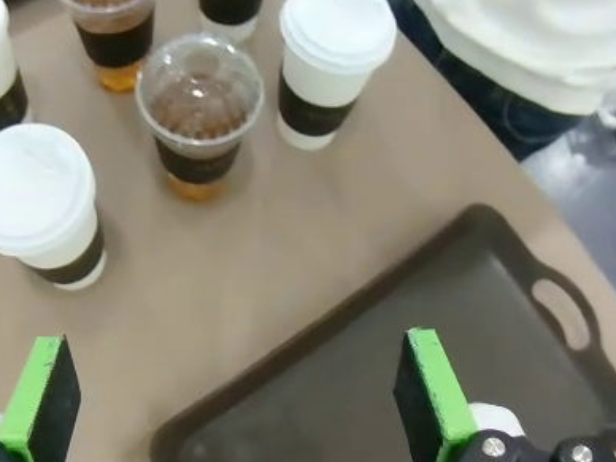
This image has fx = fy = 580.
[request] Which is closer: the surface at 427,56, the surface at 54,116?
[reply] The surface at 54,116 is the nearer one.
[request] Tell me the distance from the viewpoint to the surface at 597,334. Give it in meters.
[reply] Estimated at 0.515 m.
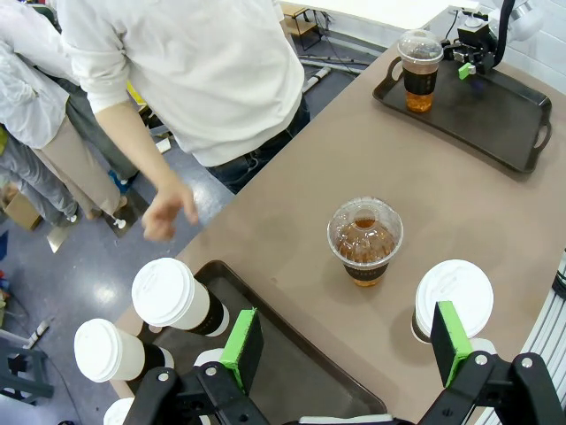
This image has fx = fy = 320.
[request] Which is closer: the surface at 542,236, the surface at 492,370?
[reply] The surface at 492,370 is the nearer one.
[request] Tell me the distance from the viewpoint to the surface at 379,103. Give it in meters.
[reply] Estimated at 0.673 m.
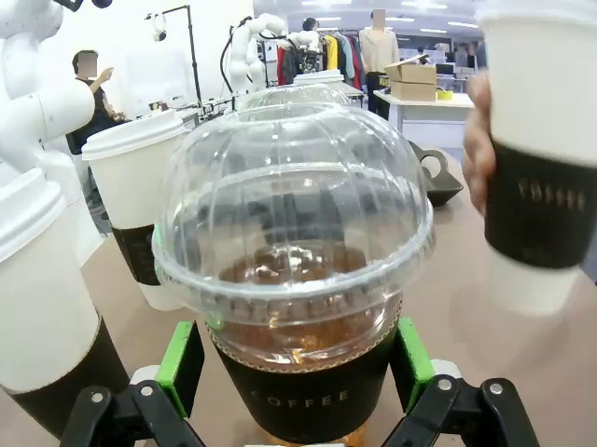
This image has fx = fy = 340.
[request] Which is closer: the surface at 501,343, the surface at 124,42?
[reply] The surface at 501,343 is the nearer one.
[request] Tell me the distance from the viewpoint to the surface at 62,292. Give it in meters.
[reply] Estimated at 0.118 m.
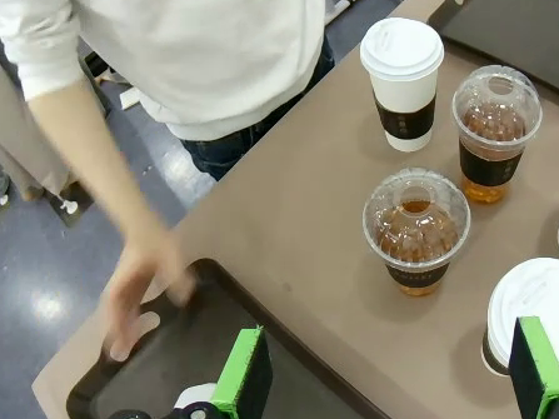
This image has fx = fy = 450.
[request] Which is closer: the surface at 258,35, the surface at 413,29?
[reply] The surface at 413,29 is the nearer one.
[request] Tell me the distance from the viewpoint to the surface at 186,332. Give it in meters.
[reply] Estimated at 0.545 m.
